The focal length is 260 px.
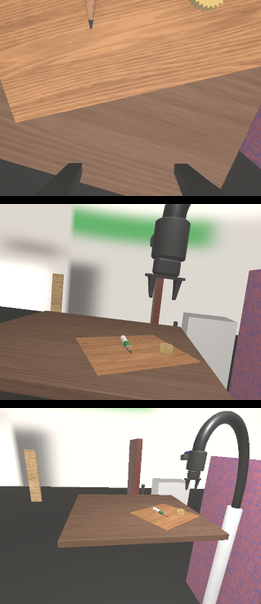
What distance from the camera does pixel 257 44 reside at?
28.7 cm

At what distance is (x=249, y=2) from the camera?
27.9 centimetres

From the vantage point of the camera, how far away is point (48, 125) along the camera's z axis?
29.7 cm

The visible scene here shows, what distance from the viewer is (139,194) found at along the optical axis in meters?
0.317

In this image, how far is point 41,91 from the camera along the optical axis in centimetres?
29.0

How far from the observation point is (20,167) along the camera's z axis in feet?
4.106

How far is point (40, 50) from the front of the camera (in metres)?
0.282

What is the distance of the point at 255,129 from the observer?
78.6 cm

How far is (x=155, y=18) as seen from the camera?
0.279m
